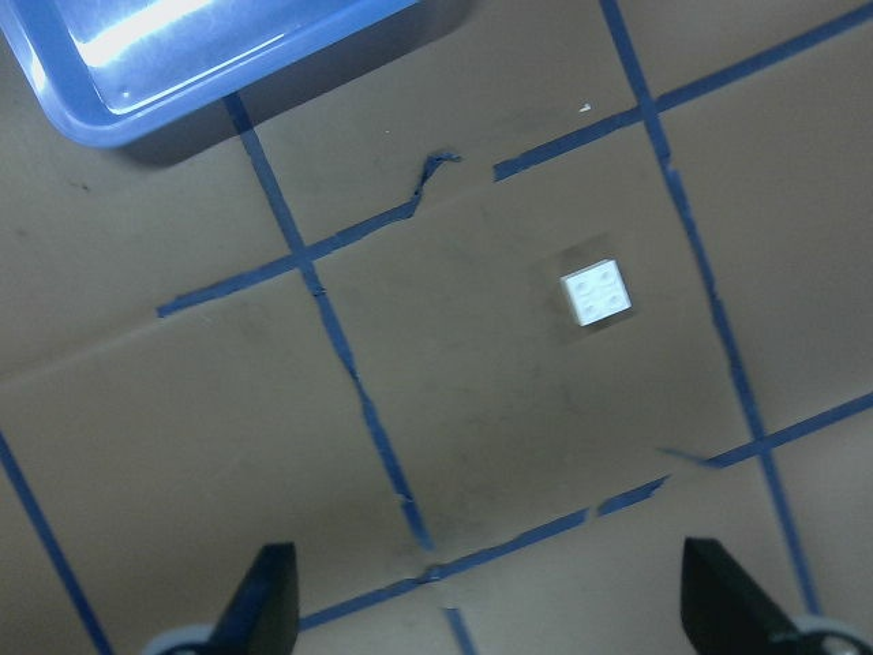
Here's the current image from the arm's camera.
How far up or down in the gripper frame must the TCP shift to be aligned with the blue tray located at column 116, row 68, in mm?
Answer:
up by 192
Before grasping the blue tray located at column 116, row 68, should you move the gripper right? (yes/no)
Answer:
no
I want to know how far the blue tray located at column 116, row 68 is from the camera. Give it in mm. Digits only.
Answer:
394
